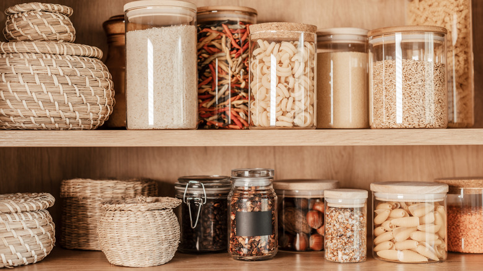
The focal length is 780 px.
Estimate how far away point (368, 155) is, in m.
1.254
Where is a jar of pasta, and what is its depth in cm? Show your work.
Location: (283, 76)
Endpoints: (283, 23), (283, 127)
Span in the image = 127 − 23 = 104 px
True span ≈ 14.4 cm
Depth = focal length × true span / span in the image = 780 × 14.4 / 104 = 108.0 cm
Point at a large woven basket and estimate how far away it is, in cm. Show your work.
Location: (91, 208)
Endpoints: (61, 231), (147, 180)
Span in the image = √((147 − 61)² + (231 − 180)²) = 100 px
True span ≈ 14.7 cm
Depth = focal length × true span / span in the image = 780 × 14.7 / 100 = 114.7 cm
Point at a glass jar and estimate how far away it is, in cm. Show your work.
Location: (222, 67)
Endpoints: (222, 128), (225, 7)
Span in the image = √((225 − 222)² + (128 − 7)²) = 121 px
True span ≈ 17.4 cm
Depth = focal length × true span / span in the image = 780 × 17.4 / 121 = 112.2 cm
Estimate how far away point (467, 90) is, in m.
1.131
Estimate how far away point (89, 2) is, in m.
1.249
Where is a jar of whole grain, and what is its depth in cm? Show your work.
Location: (407, 78)
Endpoints: (406, 26), (409, 127)
Span in the image = √((409 − 406)² + (127 − 26)²) = 101 px
True span ≈ 14.1 cm
Depth = focal length × true span / span in the image = 780 × 14.1 / 101 = 108.9 cm
